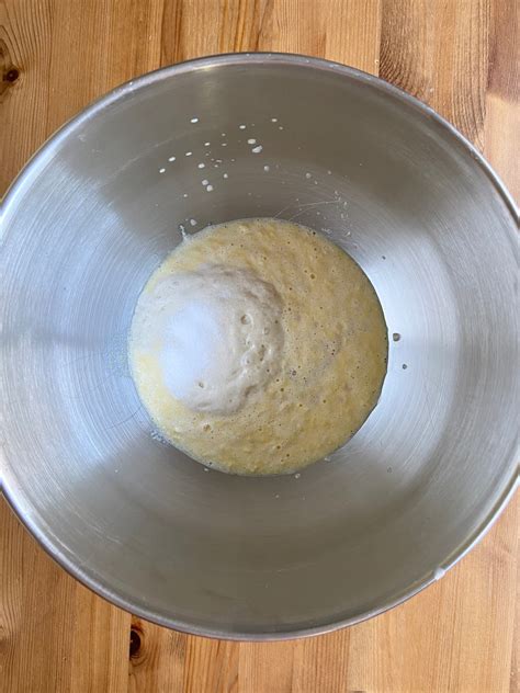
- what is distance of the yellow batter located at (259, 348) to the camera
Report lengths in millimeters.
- The yellow batter located at (259, 348) is at a depth of 580 mm.
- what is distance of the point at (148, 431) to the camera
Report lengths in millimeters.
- In camera coordinates, the point at (148, 431) has a depth of 564 mm.
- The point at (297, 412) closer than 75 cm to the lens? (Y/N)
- Y
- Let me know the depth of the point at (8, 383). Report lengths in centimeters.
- Along the camera's viewing axis, the point at (8, 383) is 49.5 cm out.
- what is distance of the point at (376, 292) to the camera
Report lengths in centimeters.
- Measured from the camera, the point at (376, 292) is 57.6 cm away.
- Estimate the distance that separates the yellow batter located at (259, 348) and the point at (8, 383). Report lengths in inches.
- The estimated distance from the point at (8, 383) to the yellow batter located at (259, 348) is 5.7 in.
